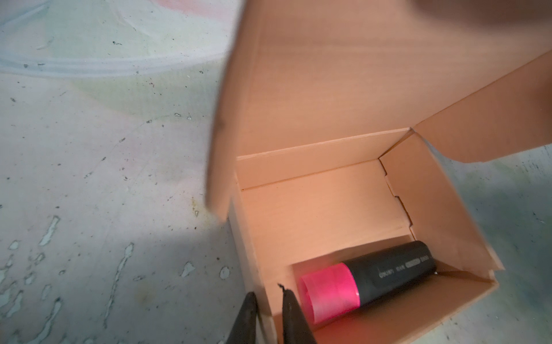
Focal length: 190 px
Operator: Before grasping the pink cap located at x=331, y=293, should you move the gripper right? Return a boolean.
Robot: true
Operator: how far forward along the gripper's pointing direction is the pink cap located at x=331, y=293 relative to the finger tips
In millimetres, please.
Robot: approximately 15 mm
